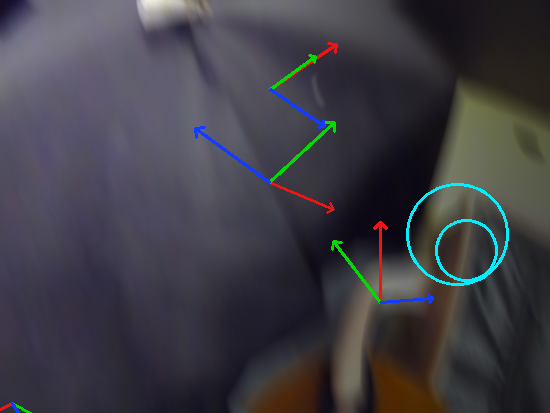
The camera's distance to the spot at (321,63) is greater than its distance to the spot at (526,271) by 23.7 cm.
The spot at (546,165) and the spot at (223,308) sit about 66.2 cm from each other.
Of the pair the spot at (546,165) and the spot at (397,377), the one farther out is the spot at (546,165).
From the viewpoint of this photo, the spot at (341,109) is 50.4 cm away.
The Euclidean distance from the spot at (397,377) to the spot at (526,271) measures 18.8 cm.
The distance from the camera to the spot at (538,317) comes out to 15.4 cm.
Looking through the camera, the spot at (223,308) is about 53.2 cm away.
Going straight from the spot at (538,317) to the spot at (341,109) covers 48.1 cm.
